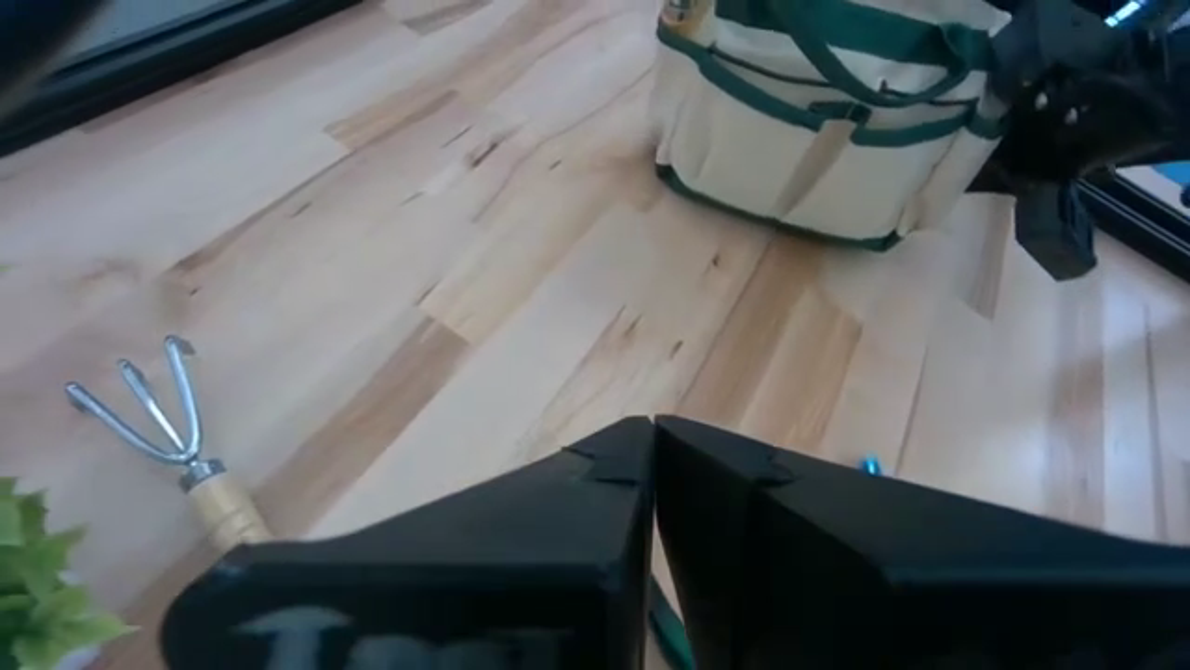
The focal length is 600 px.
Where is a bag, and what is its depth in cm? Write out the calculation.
Position in the image: (828, 114)
Opposite edges: (653, 124), (1001, 124)
Size in pixels = 1001 - 653 = 348 px
Physical size: about 18.5 cm
Depth = focal length * physical size / size in pixels = 600 * 18.5 / 348 = 31.9 cm
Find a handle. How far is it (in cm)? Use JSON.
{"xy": [233, 522], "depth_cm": 20.7}
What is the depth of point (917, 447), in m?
0.345
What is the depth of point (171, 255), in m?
0.273
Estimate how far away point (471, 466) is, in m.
0.263
